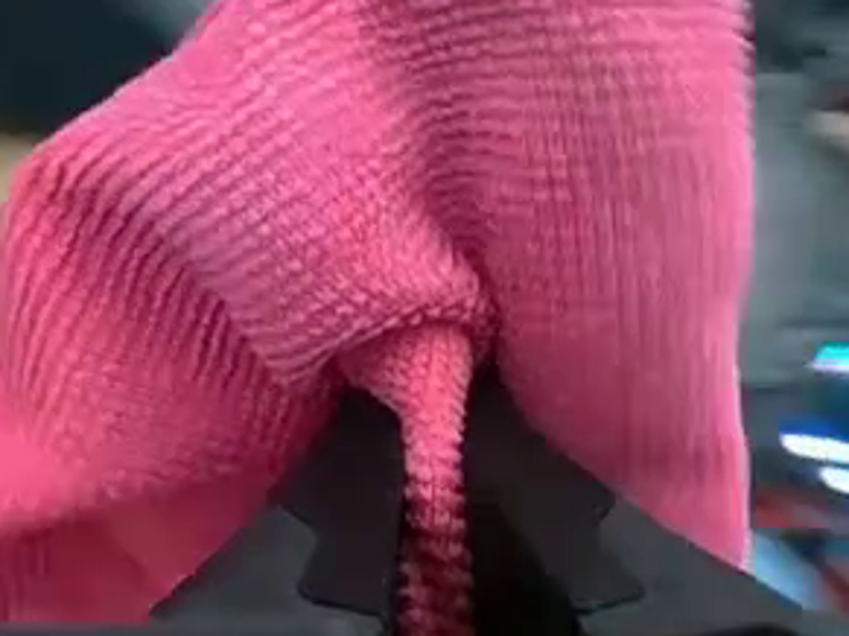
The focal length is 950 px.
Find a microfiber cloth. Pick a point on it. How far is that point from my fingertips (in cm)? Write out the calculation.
Where the fingertips would meet: pixel (422, 425), depth ~ 10.9 cm
Microfiber cloth: pixel (404, 191), depth ~ 9.2 cm
Ahead = object depth - fingertip depth = 9.2 - 10.9 = -1.7 cm
Right of the fingertips ~ -0.3 cm
Down from the fingertips ~ -2.6 cm
Straight-line distance = sqrt(ahead**2 + right**2 + down**2) = sqrt((-1.7)**2 + (-0.3)**2 + (-2.6)**2) = 3.1 cm
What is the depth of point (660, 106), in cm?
8.7
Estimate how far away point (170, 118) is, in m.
0.091
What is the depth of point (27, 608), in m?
0.098
